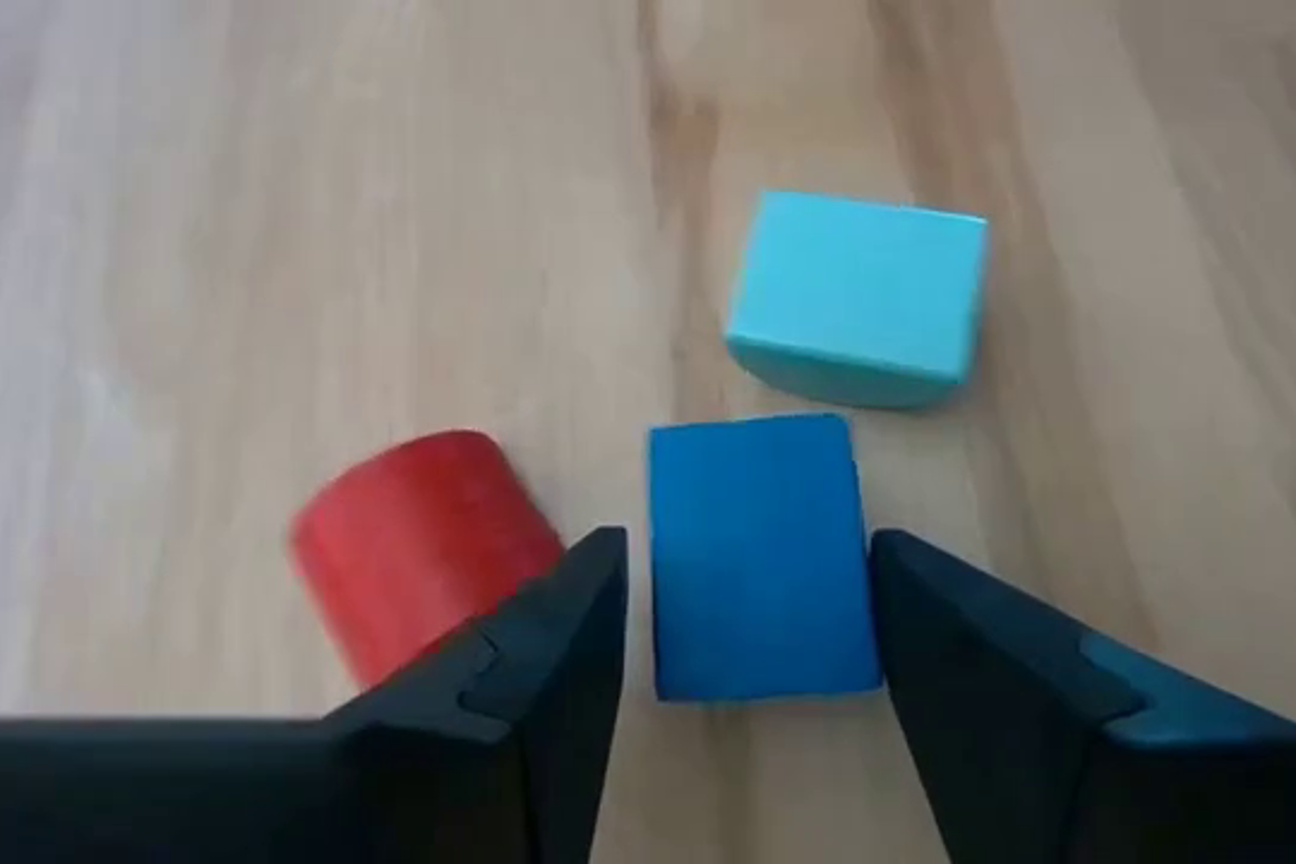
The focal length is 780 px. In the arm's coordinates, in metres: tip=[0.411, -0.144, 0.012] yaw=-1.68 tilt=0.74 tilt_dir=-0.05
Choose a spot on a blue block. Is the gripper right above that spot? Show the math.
Blue block: at (759, 558)
Going straight down, the gripper lands at: (748, 576)
Error right in the picture ≈ 0.002 m
Error up in the picture ≈ 0.001 m
Picture right, in the arm's axes = (cos(yaw), sin(yaw)) = (cos(-1.68), sin(-1.68)) = (-0.109, -0.994)
Picture up, in the arm's axes = (-sin(yaw), cos(yaw)) = (0.994, -0.109)
Move = error right × picture right + error up × picture up = 0.002 × (-0.109, -0.994) + 0.001 × (0.994, -0.109) = (0.001, -0.002) m
Goal = tip + move = (0.411, -0.144) + (0.001, -0.002) = (0.412, -0.146) m
Distance to move = √(0.001² + (-0.002)²) = 0.002 m
Lined up (within 0.02 m)? 0.002 < 0.02, so yes
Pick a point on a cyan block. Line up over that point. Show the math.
Cyan block: at (855, 294)
Going straight down, the gripper lands at: (748, 576)
Error right in the picture ≈ 0.018 m
Error up in the picture ≈ 0.041 m
Picture right, in the arm's axes = (cos(yaw), sin(yaw)) = (cos(-1.68), sin(-1.68)) = (-0.109, -0.994)
Picture up, in the arm's axes = (-sin(yaw), cos(yaw)) = (0.994, -0.109)
Move = error right × picture right + error up × picture up = 0.018 × (-0.109, -0.994) + 0.041 × (0.994, -0.109) = (0.039, -0.022) m
Goal = tip + move = (0.411, -0.144) + (0.039, -0.022) = (0.450, -0.166) m
Distance to move = √(0.039² + (-0.022)²) = 0.045 m
Lined up before moving (within 0.02 m)? 0.045 ≥ 0.02, so no
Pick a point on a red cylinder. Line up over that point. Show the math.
Red cylinder: at (416, 546)
Going straight down, the gripper lands at: (748, 576)
Error right in the picture ≈ -0.047 m
Error up in the picture ≈ 0.004 m
Picture right, in the arm's axes = (cos(yaw), sin(yaw)) = (cos(-1.68), sin(-1.68)) = (-0.109, -0.994)
Picture up, in the arm's axes = (-sin(yaw), cos(yaw)) = (0.994, -0.109)
Move = error right × picture right + error up × picture up = -0.047 × (-0.109, -0.994) + 0.004 × (0.994, -0.109) = (0.009, 0.046) m
Goal = tip + move = (0.411, -0.144) + (0.009, 0.046) = (0.420, -0.098) m
Distance to move = √(0.009² + 0.046²) = 0.047 m
Lined up before moving (within 0.02 m)? 0.047 ≥ 0.02, so no
